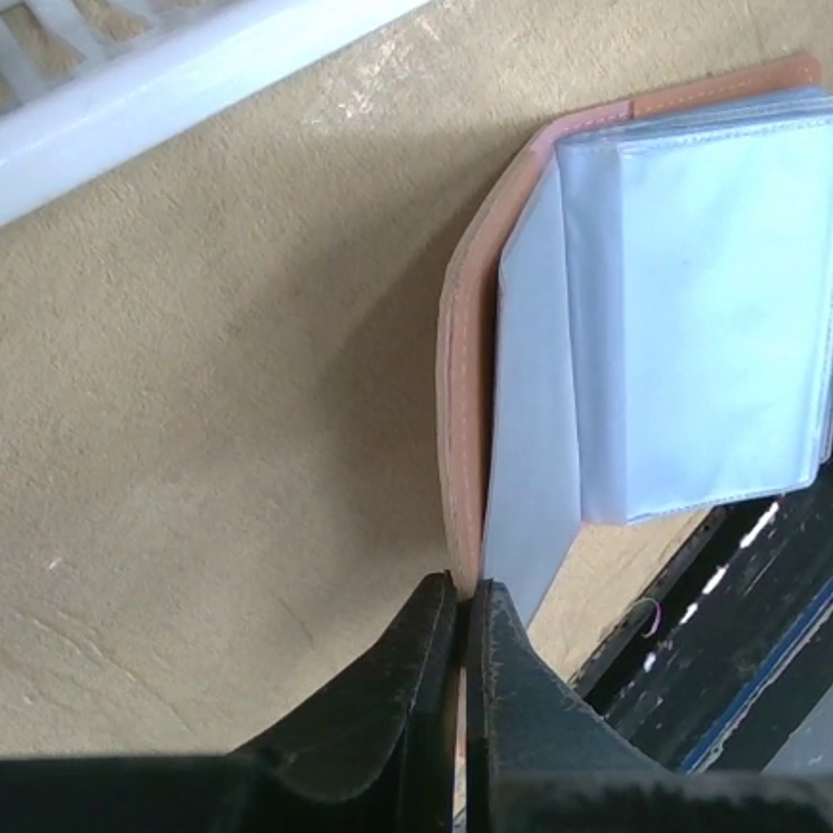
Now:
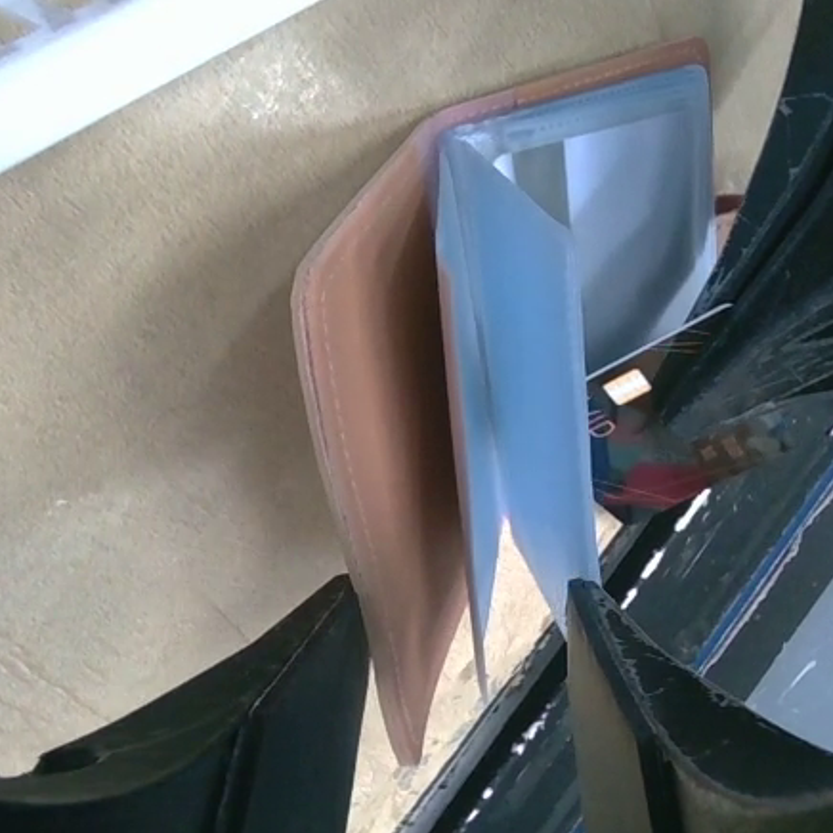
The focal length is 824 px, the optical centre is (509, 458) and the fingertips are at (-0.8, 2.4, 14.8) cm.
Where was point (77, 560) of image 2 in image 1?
[153, 548]
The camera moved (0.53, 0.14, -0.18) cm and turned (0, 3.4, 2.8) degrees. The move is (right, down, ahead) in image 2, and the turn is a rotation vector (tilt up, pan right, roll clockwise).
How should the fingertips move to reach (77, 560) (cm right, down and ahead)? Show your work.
In image 1: (153, 548)
Lens distortion: small, but the parallax is too slight for a reliable depth
Estimated depth ≈ 15.8 cm
Right of the camera = (x - centre x) * depth / focal length = (77 - 509) * 15.8 / 824 = -8.3 cm
Down from the camera = (y - centre y) * depth / focal length = (560 - 458) * 15.8 / 824 = 2.0 cm
Offset = (right, down, depth) - fingertips = (-8.3, 2.0, 15.8) - (-0.8, 2.4, 14.8) = (-7.5, -0.4, 1.0) cm
Between the fingers? no
